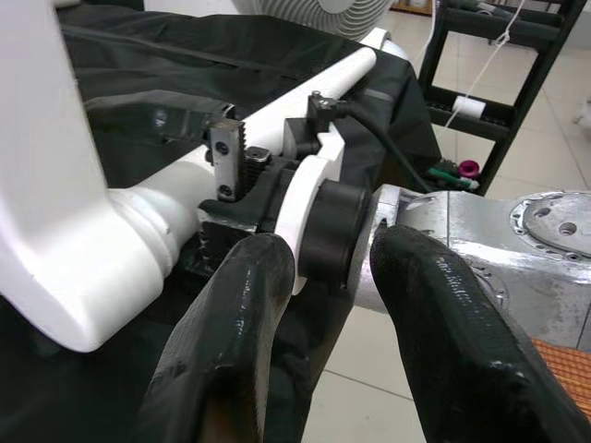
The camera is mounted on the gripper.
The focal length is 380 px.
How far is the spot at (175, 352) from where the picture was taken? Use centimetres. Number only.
6.1

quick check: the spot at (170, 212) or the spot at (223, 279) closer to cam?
spot at (223, 279)

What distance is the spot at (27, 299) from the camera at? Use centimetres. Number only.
12.6

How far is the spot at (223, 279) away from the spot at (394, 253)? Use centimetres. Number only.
4.0

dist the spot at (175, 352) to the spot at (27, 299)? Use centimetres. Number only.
9.7

